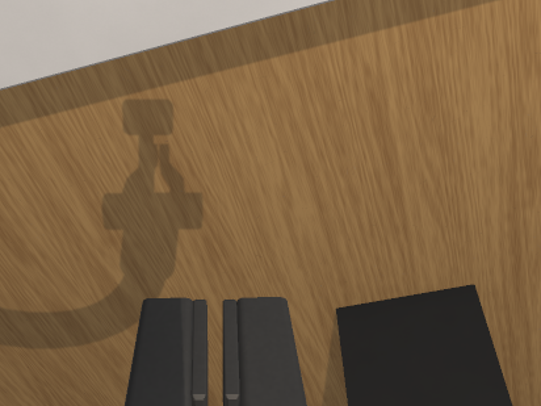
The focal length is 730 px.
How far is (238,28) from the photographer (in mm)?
1036

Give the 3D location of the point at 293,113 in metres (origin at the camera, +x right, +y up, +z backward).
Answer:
(0.036, 0.141, -1.148)

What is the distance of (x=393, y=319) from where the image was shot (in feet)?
4.713

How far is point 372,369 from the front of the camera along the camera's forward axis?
1372mm

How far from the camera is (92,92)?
110.4cm

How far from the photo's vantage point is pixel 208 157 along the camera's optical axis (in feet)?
3.949

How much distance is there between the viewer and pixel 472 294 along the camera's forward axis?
4.696 ft

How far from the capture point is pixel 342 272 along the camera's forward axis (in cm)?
141.8

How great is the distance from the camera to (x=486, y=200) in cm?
129.5

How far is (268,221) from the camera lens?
51.75 inches
